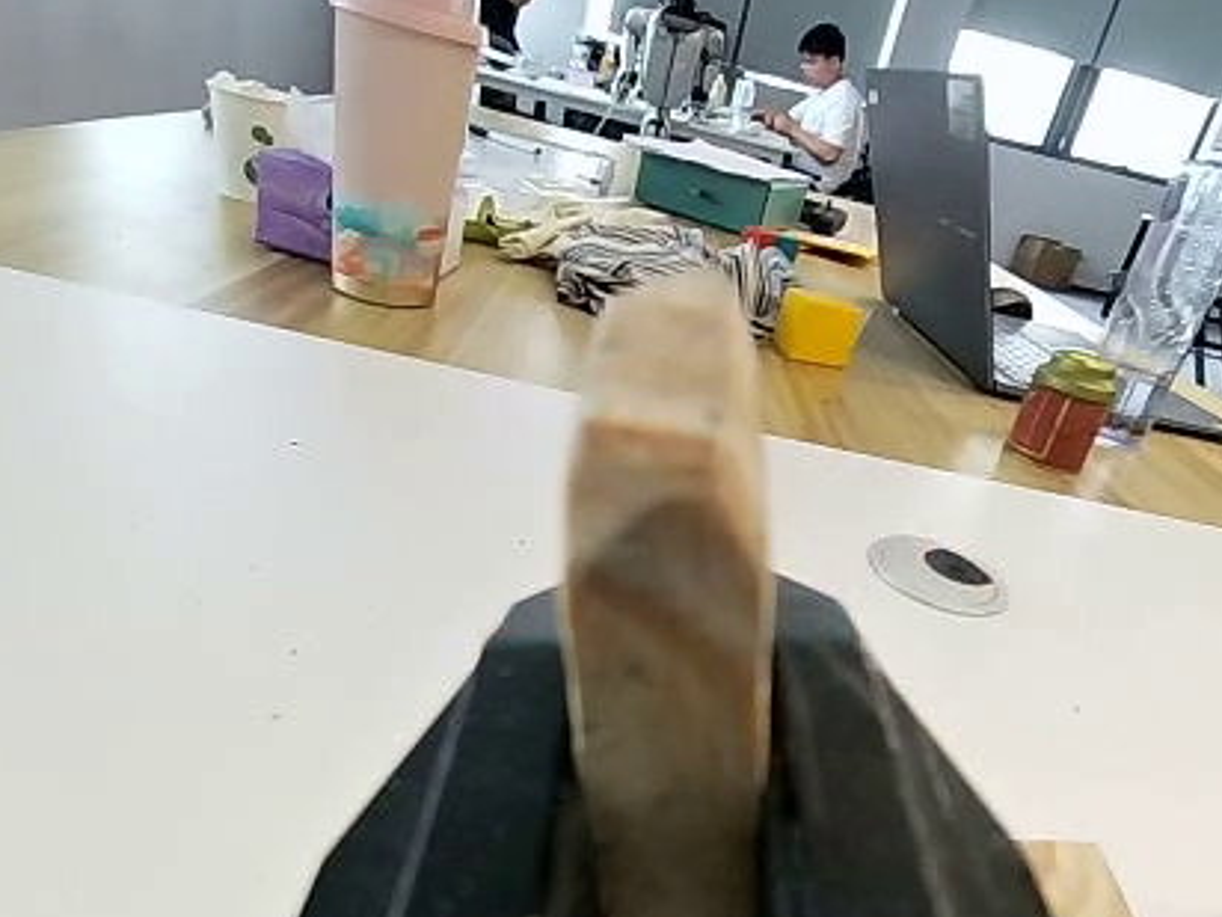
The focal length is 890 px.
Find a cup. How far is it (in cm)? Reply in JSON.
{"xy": [407, 37], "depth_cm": 47.8}
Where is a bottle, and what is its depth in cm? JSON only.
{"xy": [1211, 203], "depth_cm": 59.2}
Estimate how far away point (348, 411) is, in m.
0.363
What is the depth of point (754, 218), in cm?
103.5
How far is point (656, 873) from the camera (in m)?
0.067
